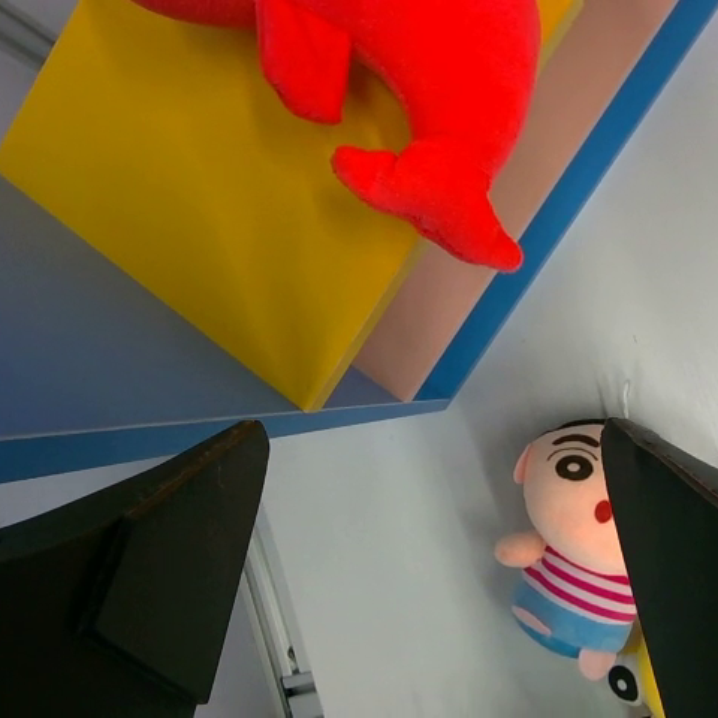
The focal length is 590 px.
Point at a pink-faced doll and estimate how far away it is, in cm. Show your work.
Position in the image: (575, 606)
Endpoints: (540, 438), (581, 671)
Size in pixels = sqrt((581 - 540)^2 + (671 - 438)^2) = 237 px
Actual size ≈ 15.9 cm
Depth = focal length * actual size / size in pixels = 590 * 15.9 / 237 = 39.6 cm
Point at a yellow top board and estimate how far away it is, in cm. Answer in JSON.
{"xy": [153, 138], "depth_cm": 24.9}
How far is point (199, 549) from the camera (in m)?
0.109
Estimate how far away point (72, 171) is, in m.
0.259
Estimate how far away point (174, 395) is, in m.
0.171
